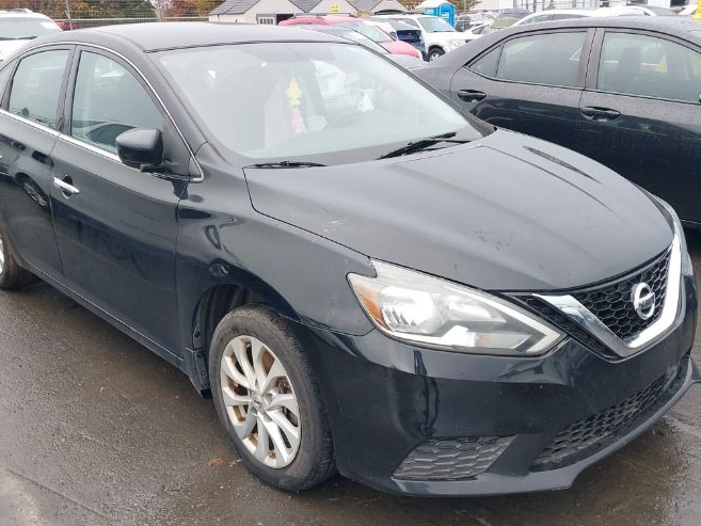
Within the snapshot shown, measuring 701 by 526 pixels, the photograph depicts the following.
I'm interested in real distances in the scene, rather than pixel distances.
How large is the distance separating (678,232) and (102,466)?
2.45 meters

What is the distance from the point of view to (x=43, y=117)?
3985 mm

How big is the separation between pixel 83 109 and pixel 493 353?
8.02 ft

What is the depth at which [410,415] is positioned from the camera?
2283mm

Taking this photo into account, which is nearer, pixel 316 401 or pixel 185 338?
pixel 316 401

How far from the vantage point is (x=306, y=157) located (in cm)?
305

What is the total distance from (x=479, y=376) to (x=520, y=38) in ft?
14.1

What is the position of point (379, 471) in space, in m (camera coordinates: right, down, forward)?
(0.09, 0.66, 2.41)

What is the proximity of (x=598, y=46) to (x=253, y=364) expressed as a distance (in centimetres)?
387

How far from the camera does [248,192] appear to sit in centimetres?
277

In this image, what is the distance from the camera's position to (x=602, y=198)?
291 centimetres

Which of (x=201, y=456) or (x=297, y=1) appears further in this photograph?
(x=297, y=1)

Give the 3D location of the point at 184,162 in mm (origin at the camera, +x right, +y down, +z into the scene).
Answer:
(-657, -396, 2986)

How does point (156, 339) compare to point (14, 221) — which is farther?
point (14, 221)

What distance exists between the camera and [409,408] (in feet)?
7.47

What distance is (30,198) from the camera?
13.1 feet

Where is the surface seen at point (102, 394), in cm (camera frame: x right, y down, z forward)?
(-117, 62, 359)

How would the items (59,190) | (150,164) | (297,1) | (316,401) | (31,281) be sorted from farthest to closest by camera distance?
(297,1)
(31,281)
(59,190)
(150,164)
(316,401)

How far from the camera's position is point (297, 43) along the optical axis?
382 centimetres

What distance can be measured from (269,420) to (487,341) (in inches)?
36.0

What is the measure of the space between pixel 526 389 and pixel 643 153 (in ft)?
10.8

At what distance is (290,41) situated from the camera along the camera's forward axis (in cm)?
381

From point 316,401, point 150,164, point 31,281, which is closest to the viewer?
point 316,401
